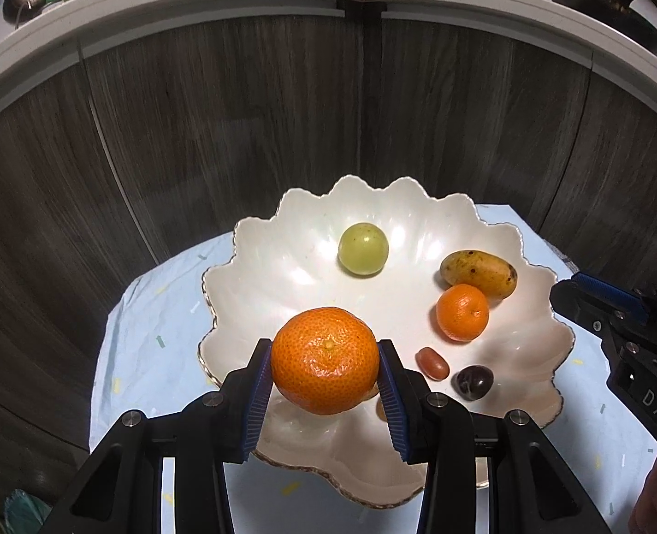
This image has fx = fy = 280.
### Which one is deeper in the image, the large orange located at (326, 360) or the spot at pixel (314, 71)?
spot at pixel (314, 71)

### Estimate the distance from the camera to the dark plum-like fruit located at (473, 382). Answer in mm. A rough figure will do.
171

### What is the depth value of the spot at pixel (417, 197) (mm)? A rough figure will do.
278

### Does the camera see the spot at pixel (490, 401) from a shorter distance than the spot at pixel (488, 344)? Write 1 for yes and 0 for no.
1

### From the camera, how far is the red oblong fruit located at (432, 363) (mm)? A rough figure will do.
194

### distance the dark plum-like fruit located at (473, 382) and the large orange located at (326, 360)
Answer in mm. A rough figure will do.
139

